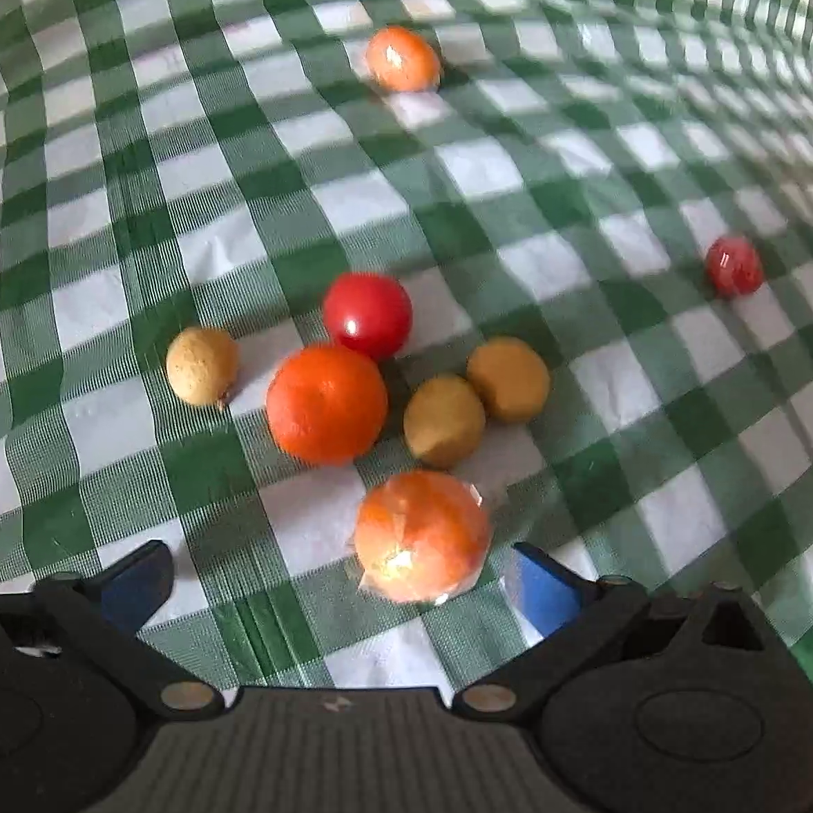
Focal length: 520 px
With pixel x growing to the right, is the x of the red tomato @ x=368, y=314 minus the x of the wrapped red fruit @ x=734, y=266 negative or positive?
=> negative
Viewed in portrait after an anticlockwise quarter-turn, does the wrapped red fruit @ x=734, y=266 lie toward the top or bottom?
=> top
